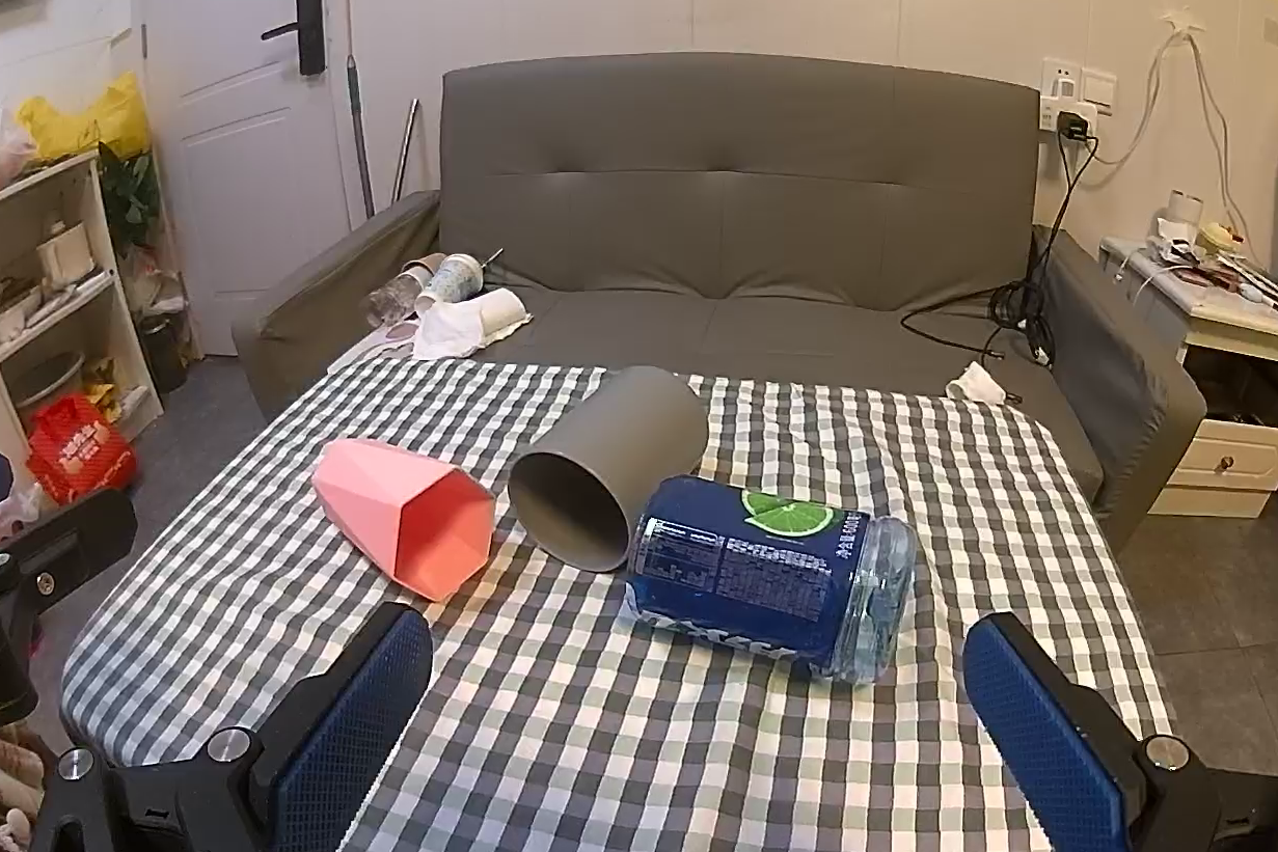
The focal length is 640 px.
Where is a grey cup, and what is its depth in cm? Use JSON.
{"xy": [605, 434], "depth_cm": 30.0}
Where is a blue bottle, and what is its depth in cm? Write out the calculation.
Location: (727, 565)
Opposite edges: (634, 540), (903, 607)
Size in pixels = sqrt((903 - 634)^2 + (607 - 540)^2) = 277 px
Actual size: about 10.9 cm
Depth = focal length * actual size / size in pixels = 640 * 10.9 / 277 = 25.2 cm
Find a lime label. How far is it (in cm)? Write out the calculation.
Location: (790, 518)
Opposite edges: (747, 509), (828, 525)
Size in pixels = sqrt((828 - 747)^2 + (525 - 509)^2) = 83 px
Actual size: about 3.4 cm
Depth = focal length * actual size / size in pixels = 640 * 3.4 / 83 = 26.2 cm
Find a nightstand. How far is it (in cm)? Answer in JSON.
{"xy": [1233, 466], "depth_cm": 97.4}
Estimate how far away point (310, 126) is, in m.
1.24
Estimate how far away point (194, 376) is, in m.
1.58
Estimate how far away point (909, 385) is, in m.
0.89
